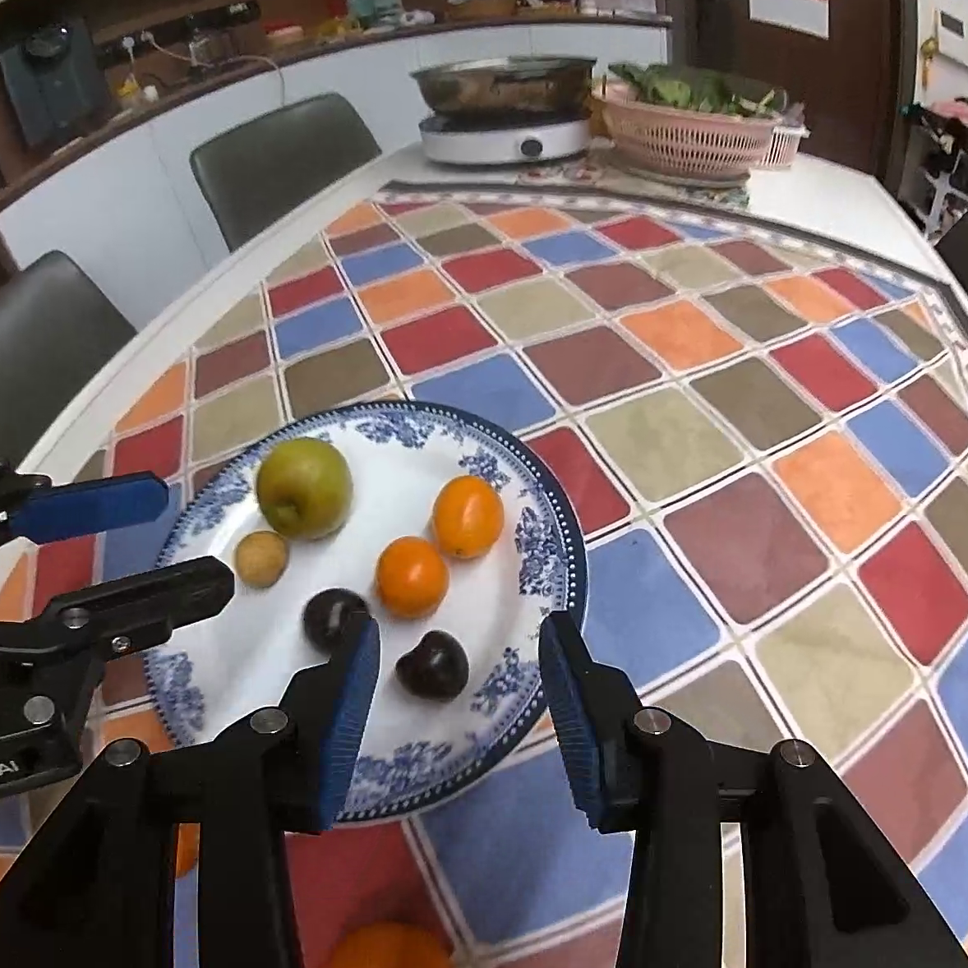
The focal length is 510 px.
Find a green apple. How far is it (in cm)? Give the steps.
Location: (302, 481)
Edge pixels: (304, 437), (304, 538)
Size in pixels = 538 - 437 = 101 px
Actual size: about 4.7 cm
Distance from the camera = focal length * actual size / size in pixels = 510 * 4.7 / 101 = 23.7 cm
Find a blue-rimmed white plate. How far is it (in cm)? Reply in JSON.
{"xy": [225, 667], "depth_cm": 20.8}
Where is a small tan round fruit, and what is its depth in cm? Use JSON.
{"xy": [261, 555], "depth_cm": 22.3}
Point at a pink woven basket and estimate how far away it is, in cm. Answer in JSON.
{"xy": [667, 140], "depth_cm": 43.2}
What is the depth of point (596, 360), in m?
0.305
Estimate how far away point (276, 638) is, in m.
0.217
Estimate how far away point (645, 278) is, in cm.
36.1
